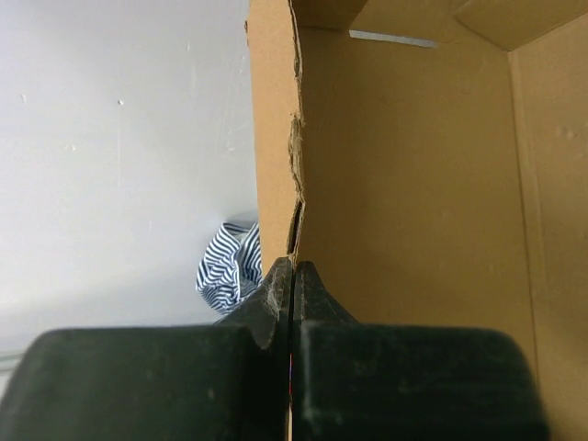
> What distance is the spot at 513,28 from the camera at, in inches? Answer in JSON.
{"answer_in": 9.0}
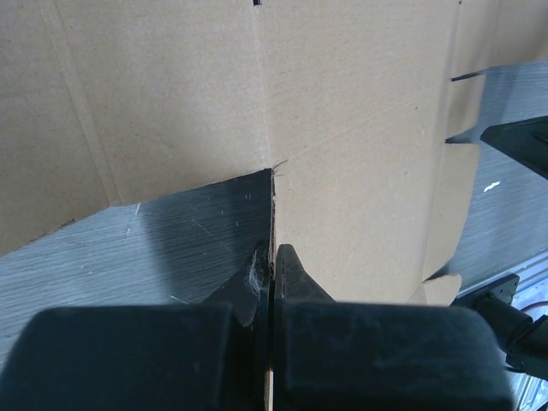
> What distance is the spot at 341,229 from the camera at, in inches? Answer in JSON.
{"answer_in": 11.9}
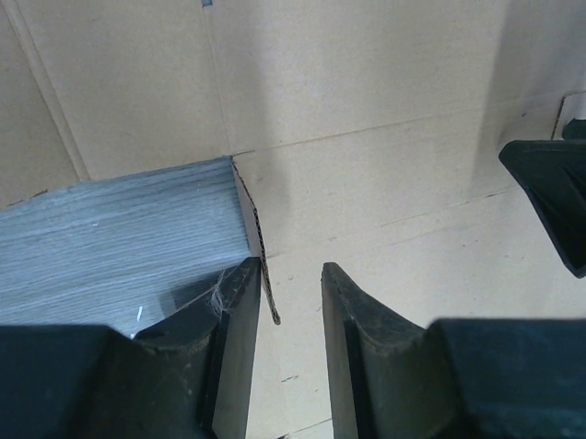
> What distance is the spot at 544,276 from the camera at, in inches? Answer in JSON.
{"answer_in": 11.8}
